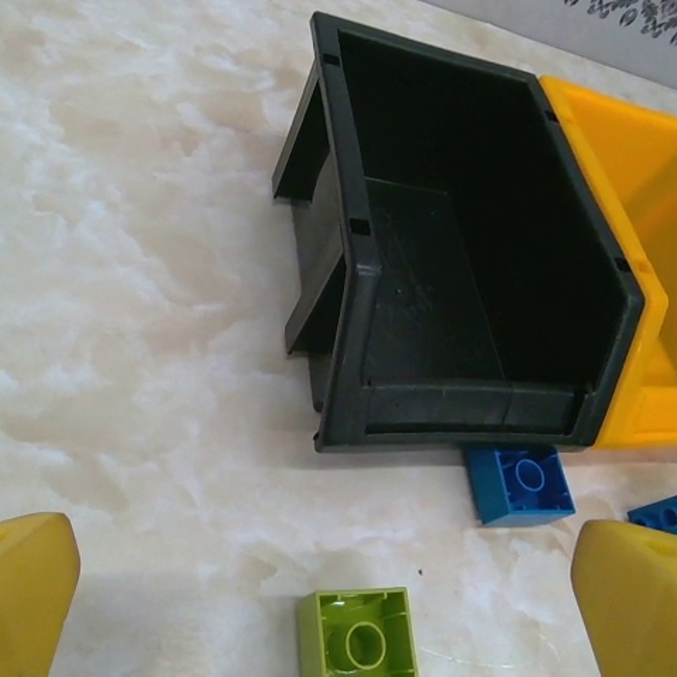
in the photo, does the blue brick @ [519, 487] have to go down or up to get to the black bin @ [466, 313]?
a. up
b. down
a

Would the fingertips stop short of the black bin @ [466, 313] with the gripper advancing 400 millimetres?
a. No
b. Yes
a

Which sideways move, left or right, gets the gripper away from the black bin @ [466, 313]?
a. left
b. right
a

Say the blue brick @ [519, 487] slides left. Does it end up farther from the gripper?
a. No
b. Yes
a

